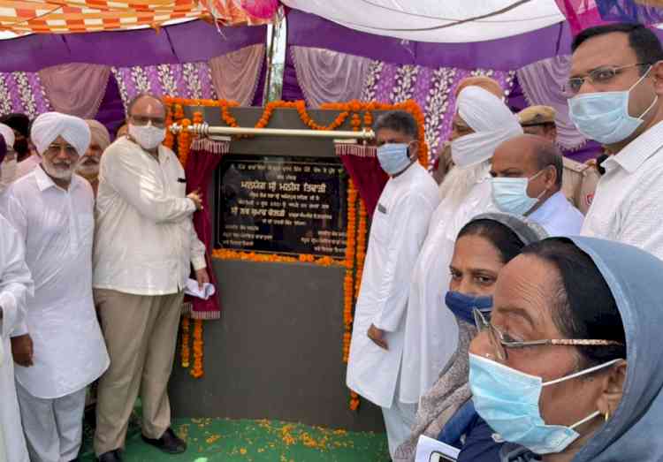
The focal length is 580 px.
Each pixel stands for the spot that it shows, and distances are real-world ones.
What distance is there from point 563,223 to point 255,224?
2.08 metres

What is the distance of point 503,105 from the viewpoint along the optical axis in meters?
2.83

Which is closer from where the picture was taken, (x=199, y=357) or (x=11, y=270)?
(x=11, y=270)

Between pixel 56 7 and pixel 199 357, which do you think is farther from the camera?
pixel 56 7

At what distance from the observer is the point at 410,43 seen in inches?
270

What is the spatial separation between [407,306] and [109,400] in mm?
1799

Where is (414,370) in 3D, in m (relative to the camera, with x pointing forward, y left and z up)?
(2.94, -0.42, -0.71)

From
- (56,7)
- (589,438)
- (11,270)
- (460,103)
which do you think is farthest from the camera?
(56,7)

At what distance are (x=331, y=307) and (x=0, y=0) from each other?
4.32 m

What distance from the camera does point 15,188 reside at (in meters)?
2.94

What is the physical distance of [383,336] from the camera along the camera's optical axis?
314cm

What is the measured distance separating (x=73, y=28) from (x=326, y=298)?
5.21m

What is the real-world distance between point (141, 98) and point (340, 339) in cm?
192

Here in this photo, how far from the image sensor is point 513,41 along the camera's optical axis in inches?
252

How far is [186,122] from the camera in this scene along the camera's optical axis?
144 inches

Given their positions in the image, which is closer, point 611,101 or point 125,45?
point 611,101

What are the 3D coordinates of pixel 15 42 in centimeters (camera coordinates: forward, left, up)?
(824, 451, 269)

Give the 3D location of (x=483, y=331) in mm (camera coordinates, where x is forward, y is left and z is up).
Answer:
(1123, -296, -196)

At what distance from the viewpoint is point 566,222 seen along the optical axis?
229 centimetres

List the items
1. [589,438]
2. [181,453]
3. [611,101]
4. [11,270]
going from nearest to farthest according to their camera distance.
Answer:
1. [589,438]
2. [611,101]
3. [11,270]
4. [181,453]

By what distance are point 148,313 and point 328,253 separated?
3.79 feet

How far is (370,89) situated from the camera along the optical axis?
277 inches

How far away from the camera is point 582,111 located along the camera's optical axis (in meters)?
1.82
